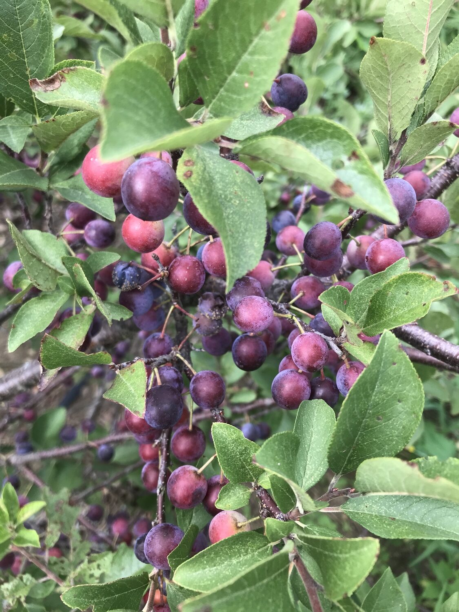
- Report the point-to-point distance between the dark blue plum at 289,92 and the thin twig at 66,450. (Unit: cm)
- 30.4 cm
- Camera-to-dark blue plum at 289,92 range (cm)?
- 27.2 cm
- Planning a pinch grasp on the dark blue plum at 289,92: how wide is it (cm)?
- 1.9 cm
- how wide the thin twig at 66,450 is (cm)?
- 0.6 cm
